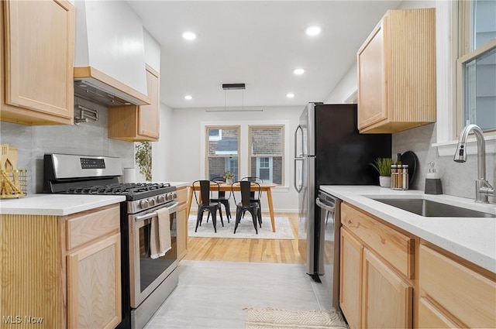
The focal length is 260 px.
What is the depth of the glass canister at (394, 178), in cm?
207.7
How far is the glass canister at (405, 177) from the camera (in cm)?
201.2
